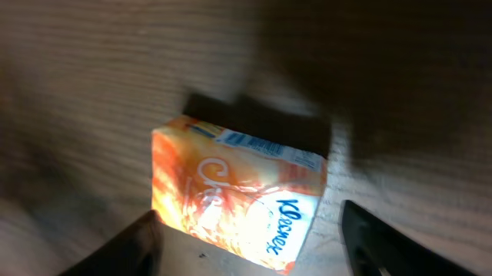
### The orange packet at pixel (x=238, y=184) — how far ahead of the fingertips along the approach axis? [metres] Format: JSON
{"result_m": 0.009}

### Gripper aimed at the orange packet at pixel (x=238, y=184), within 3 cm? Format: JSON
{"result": true}

